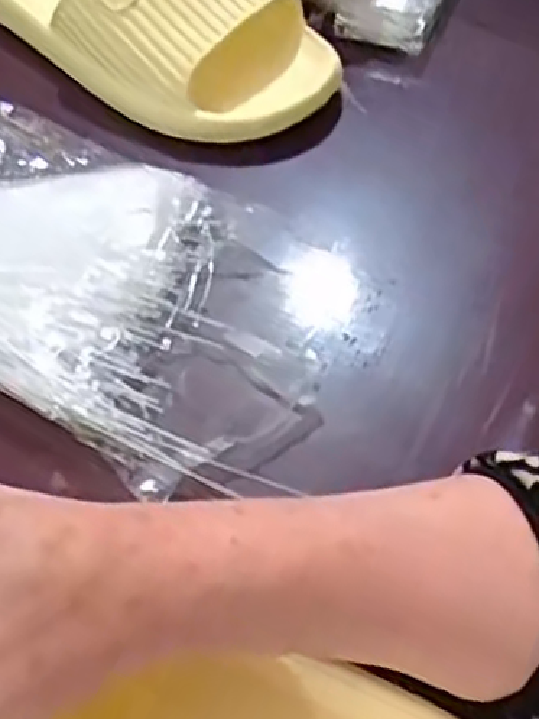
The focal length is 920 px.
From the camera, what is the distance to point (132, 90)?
1.590 ft

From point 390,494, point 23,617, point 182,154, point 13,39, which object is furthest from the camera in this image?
point 13,39

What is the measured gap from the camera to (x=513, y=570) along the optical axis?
280mm

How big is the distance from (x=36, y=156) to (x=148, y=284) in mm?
100

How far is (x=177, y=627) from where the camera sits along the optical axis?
0.247 metres

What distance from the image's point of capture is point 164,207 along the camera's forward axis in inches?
17.10

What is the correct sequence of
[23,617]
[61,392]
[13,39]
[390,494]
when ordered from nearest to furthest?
[23,617], [390,494], [61,392], [13,39]

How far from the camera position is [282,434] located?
0.392 meters

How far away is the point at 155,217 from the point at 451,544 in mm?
221

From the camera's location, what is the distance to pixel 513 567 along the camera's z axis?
28.0 centimetres

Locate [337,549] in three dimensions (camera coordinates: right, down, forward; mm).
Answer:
(20, 55, 268)

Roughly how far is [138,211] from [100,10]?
12.2 cm

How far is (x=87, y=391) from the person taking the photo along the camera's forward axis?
15.44 inches

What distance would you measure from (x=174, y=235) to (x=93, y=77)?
12.7 centimetres

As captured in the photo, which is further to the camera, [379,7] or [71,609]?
[379,7]

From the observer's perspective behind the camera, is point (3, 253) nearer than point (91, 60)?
Yes

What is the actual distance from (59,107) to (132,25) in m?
0.070

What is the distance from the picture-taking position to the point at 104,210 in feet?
1.411

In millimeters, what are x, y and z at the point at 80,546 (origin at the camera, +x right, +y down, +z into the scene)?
(-48, 47, 239)

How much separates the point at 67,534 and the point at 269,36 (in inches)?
14.69

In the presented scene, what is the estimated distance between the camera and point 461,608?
0.280m

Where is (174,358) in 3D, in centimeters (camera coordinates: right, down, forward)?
(-4.1, -0.1, 41.0)

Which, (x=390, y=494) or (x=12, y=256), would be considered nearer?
(x=390, y=494)
